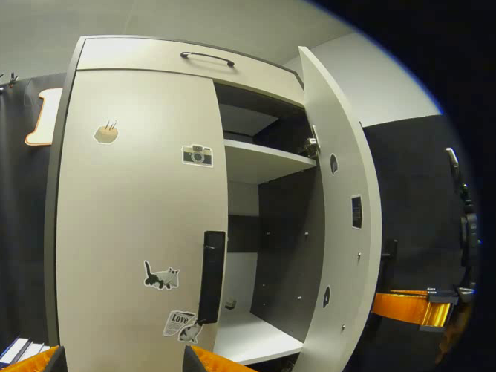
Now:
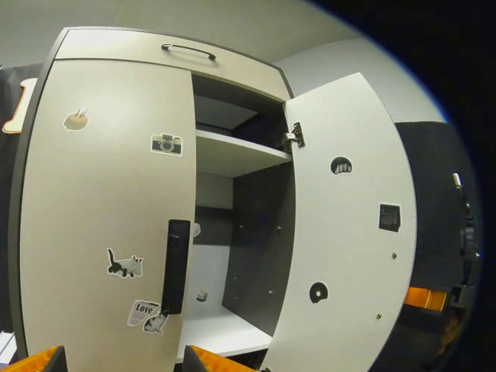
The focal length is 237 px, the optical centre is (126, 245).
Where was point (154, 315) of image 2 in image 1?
[190, 325]
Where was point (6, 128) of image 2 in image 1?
[29, 140]
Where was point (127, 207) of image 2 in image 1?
[162, 219]
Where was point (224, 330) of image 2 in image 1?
[255, 337]
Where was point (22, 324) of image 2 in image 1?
[58, 337]
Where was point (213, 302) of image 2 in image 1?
[241, 309]
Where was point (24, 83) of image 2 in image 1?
[42, 94]
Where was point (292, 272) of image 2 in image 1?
[322, 277]
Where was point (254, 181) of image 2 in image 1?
[278, 187]
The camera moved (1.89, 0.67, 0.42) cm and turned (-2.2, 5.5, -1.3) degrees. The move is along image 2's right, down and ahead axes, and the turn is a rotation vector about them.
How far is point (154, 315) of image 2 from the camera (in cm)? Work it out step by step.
In image 1: (190, 325)
Lens distortion: too large to triangulate
Estimated depth ~ 35.6 cm
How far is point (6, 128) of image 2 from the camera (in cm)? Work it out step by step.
In image 1: (29, 140)
Lens distortion: too large to triangulate
Estimated depth ~ 66.3 cm
